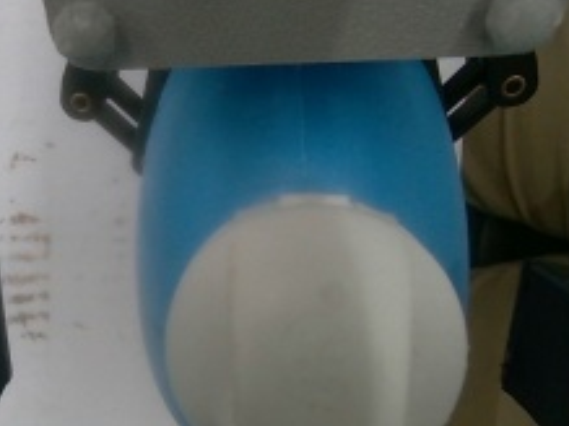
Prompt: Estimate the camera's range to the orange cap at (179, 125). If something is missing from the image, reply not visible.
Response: not visible

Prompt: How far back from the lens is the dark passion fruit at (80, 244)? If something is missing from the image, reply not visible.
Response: not visible

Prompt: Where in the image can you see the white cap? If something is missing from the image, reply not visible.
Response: (315, 370)

